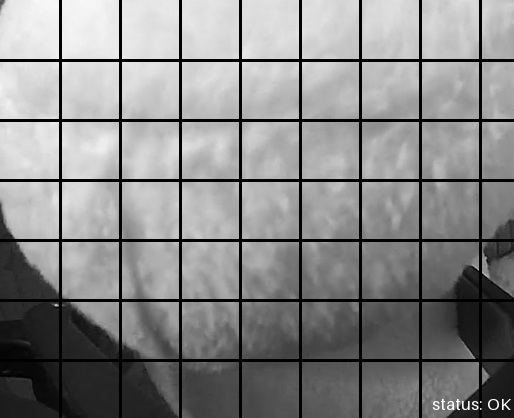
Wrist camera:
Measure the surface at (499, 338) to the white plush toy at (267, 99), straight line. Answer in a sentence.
The segment joining the surface at (499, 338) and the white plush toy at (267, 99) has a length of 7.2 centimetres.
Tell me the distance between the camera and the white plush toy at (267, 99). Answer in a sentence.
The white plush toy at (267, 99) is at a depth of 7.8 centimetres.
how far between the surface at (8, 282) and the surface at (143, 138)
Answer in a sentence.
The distance of the surface at (8, 282) from the surface at (143, 138) is about 23.2 centimetres.
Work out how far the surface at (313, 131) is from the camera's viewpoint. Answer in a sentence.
By my estimate, the surface at (313, 131) is 8.0 centimetres from the camera.
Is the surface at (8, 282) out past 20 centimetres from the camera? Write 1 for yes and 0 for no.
1
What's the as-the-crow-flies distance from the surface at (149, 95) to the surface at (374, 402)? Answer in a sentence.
The surface at (149, 95) and the surface at (374, 402) are 7.6 centimetres apart.
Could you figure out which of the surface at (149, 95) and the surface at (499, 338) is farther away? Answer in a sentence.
When the surface at (149, 95) and the surface at (499, 338) are compared by camera distance, the farther is the surface at (499, 338).
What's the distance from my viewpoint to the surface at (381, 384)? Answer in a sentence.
The depth of the surface at (381, 384) is 10.9 centimetres.
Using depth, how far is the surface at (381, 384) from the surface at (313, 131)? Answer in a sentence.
The vector from the surface at (381, 384) to the surface at (313, 131) has a length of 6.0 centimetres.
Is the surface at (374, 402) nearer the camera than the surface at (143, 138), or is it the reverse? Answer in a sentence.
Of the surface at (374, 402) and the surface at (143, 138), the camera is closer to the surface at (143, 138).
